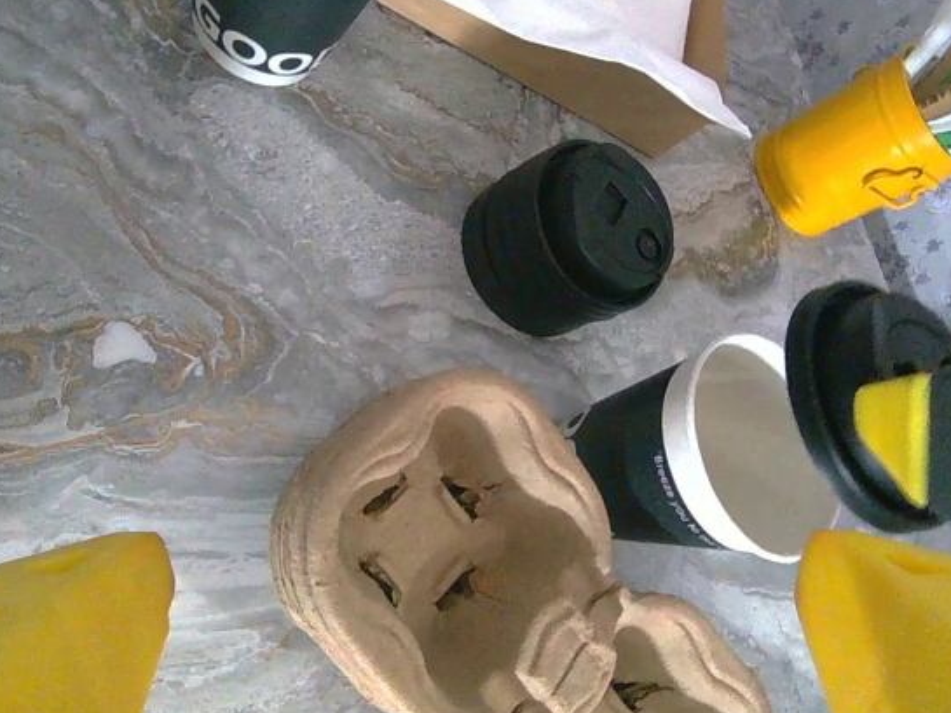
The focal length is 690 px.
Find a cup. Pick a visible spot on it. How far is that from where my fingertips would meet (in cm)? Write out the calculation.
Where the fingertips would meet: at (482, 572), depth ≈ 9.3 cm
Cup: at (695, 454), depth ≈ 23.9 cm
Forward = object depth - fingertip depth = 23.9 - 9.3 = 14.6 cm
Right of the fingertips ≈ 7.7 cm
Down from the fingertips ≈ 1.4 cm
Total distance = √(forward² + right² + down²) = √(14.6² + 7.7² + 1.4²) = 16.6 cm
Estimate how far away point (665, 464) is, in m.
0.251
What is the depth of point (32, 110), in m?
0.266
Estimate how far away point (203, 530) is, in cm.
25.3
